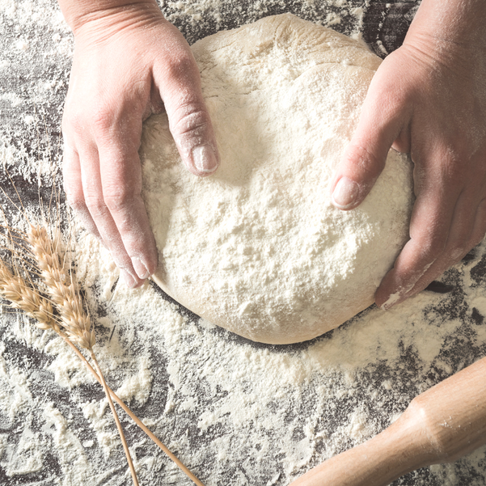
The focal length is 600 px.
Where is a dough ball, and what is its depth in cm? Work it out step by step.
Pixel: (273, 187)
Endpoints: (266, 342), (283, 14)
Size in the image = √((283 - 266)² + (342 - 14)²) = 328 px
True size ≈ 20.5 cm
Depth = focal length × true size / size in the image = 600 × 20.5 / 328 = 37.5 cm
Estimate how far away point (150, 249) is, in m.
0.378
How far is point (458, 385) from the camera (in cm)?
37.5
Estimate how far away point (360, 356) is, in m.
0.421
